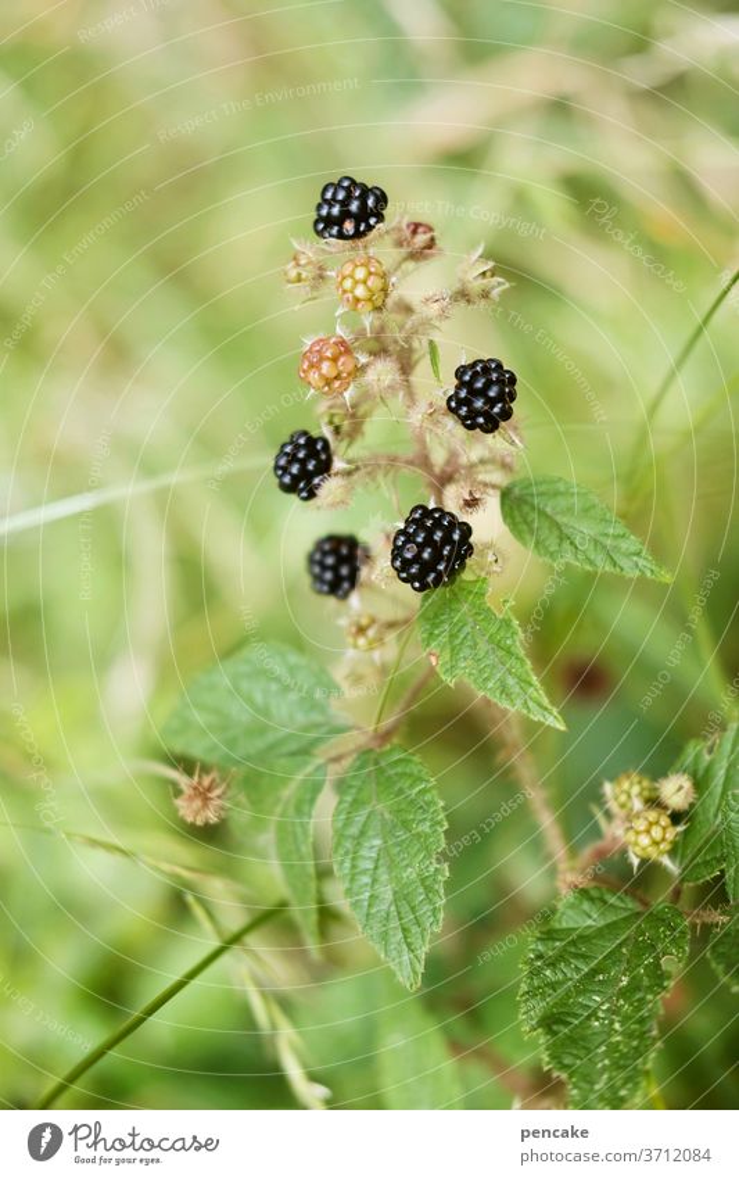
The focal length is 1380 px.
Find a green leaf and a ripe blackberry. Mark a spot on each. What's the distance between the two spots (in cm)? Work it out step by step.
Green leaf: at (393, 855), depth ≈ 25.3 cm
Ripe blackberry: at (430, 547), depth ≈ 23.3 cm
Offset across the image ≈ 5.6 cm
Depth offset = 25.3 − 23.3 = 2.0 cm
Total distance = √(offset across the image² + depth offset²) = √(5.6² + 2.0²) = 5.9 cm
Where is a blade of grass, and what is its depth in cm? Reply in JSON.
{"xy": [154, 1008], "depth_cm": 28.6}
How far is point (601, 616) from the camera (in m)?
0.343
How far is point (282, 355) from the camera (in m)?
0.385
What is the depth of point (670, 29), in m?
0.374
